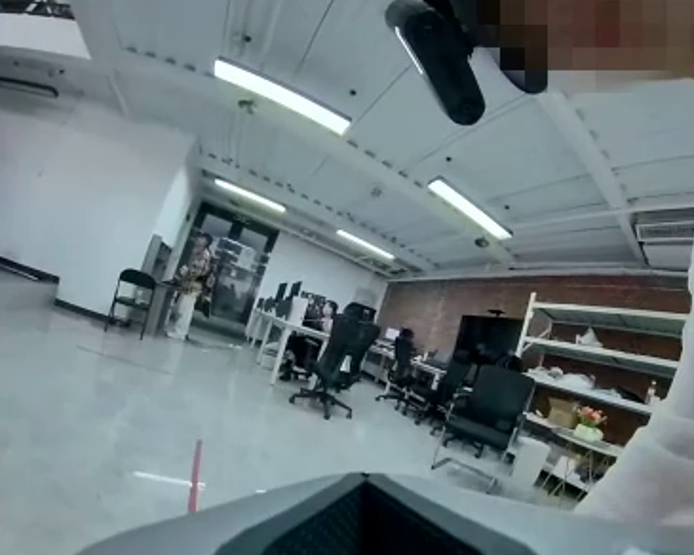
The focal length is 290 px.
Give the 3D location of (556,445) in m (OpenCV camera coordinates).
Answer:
(2.367, 1.813, 2.408)

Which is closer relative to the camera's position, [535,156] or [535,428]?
[535,156]

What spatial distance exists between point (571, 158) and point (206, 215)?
19.525ft

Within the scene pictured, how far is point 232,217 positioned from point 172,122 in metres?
2.297

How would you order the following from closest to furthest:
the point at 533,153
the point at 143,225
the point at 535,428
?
1. the point at 533,153
2. the point at 535,428
3. the point at 143,225

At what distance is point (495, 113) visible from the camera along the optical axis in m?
2.163

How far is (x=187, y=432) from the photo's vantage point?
1.421 metres

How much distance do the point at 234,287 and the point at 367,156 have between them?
368.9 cm

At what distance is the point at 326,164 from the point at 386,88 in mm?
1670

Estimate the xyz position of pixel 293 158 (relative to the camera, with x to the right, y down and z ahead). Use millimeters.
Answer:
(-751, -1696, 4023)

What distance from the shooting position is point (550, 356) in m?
3.099

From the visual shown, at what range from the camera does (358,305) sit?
109.64 inches

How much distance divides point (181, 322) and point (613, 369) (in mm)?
5569

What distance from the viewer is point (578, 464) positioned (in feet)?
6.336

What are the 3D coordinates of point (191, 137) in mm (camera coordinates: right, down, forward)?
(-2235, -2080, 3831)

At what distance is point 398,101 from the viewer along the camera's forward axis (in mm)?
2476

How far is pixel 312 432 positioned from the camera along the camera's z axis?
81.41 inches

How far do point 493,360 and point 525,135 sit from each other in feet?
8.959

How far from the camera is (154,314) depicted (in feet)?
11.404

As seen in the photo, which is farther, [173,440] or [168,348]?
[168,348]

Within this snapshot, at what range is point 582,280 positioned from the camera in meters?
3.175

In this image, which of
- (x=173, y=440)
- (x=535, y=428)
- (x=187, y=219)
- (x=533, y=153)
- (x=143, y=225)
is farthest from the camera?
(x=187, y=219)

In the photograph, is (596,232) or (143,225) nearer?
(596,232)
